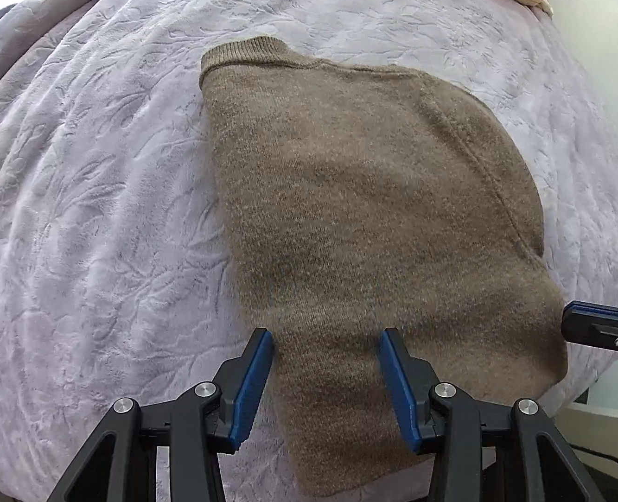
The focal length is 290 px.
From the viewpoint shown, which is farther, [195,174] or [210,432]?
[195,174]

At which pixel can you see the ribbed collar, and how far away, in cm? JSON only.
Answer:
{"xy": [249, 50], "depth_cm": 16.1}

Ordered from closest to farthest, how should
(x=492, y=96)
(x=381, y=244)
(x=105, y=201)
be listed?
(x=381, y=244) → (x=105, y=201) → (x=492, y=96)

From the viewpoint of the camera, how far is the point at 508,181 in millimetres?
157

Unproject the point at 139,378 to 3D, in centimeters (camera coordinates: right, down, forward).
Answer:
(-10.4, 7.5, 13.8)

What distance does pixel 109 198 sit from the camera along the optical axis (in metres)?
0.16

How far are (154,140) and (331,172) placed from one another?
13.3cm

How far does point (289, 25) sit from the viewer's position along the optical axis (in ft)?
0.72

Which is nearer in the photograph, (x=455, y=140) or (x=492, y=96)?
(x=455, y=140)

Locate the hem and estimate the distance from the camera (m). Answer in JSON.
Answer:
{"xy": [347, 478], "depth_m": 0.116}

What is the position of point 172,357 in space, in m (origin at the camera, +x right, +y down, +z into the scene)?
(-0.081, 0.061, 0.145)

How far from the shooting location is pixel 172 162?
0.17 meters

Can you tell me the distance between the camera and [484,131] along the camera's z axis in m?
0.16

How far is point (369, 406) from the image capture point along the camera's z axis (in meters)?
0.12

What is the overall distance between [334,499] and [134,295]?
0.606 ft

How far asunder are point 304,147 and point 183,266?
0.315 ft

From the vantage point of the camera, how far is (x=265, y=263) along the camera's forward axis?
0.423ft

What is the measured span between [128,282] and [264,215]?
9.9cm

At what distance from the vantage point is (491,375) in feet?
0.44
